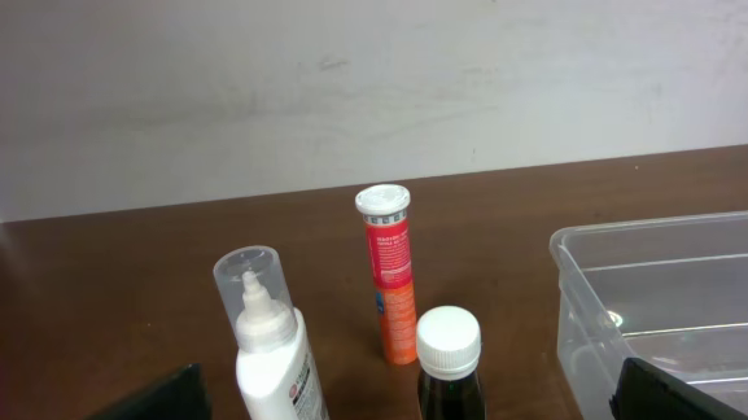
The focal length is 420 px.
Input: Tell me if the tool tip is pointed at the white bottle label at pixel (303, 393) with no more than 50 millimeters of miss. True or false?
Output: False
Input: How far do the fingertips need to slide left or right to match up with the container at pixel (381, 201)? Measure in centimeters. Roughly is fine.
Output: 2 centimeters to the left
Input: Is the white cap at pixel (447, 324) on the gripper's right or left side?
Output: Right
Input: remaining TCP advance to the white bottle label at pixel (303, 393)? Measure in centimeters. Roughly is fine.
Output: 9 centimeters
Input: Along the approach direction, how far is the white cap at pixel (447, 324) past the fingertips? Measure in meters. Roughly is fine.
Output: 0.09 meters
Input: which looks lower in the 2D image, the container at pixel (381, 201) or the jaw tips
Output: The jaw tips
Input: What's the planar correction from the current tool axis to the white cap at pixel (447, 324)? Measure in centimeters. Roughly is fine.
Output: 1 centimeter to the right / 5 centimeters down
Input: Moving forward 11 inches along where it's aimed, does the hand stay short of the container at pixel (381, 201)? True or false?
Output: False
